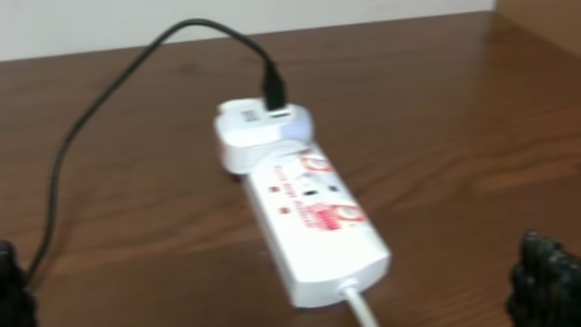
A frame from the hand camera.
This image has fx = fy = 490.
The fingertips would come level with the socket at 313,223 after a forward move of 17.8 centimeters.
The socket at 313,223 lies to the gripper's right.
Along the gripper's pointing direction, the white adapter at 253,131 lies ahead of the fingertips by 23.5 centimeters.
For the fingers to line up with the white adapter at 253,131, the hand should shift 0.6 centimeters to the left.
